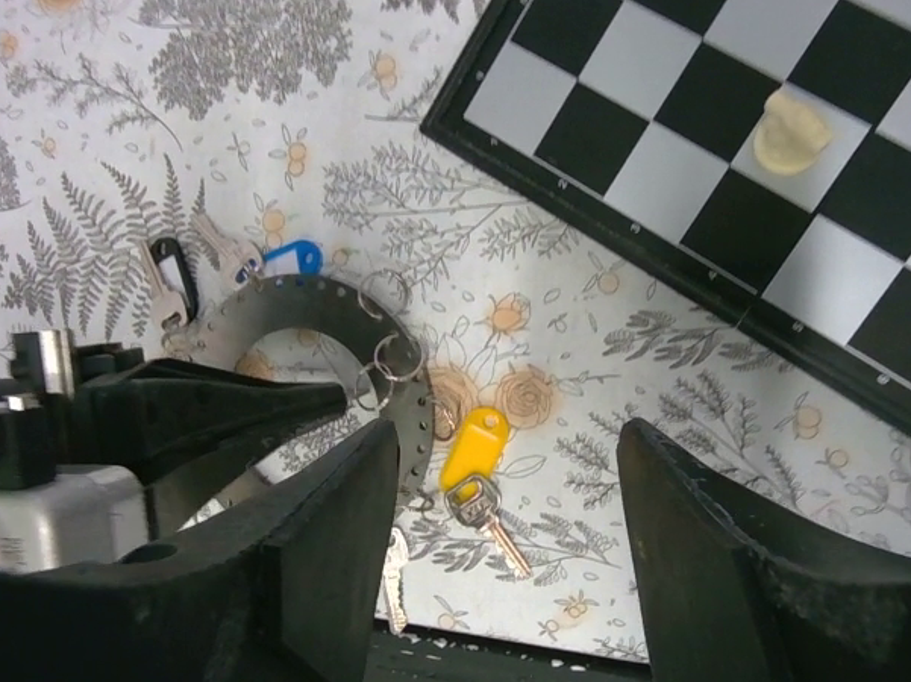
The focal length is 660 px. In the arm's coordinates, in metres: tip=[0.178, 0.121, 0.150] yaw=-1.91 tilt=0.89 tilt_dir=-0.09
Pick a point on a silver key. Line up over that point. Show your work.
Silver key: at (394, 594)
Where the gripper would land: (607, 386)
Gap right in the picture ~ -0.104 m
Gap up in the picture ~ -0.104 m
Picture right, in the arm's axes = (cos(yaw), sin(yaw)) = (cos(-1.91), sin(-1.91)) = (-0.333, -0.943)
Picture up, in the arm's axes = (-sin(yaw), cos(yaw)) = (0.943, -0.333)
Move = gap right * picture right + gap up * picture up = -0.104 * (-0.333, -0.943) + (-0.104) * (0.943, -0.333) = (-0.063, 0.133) m
New position = tip + move = (0.178, 0.121) + (-0.063, 0.133) = (0.115, 0.254) m
Length of the move = sqrt((-0.063)**2 + 0.133**2) = 0.147 m
Already lined up (within 0.02 m)? 0.147 >= 0.02, so no
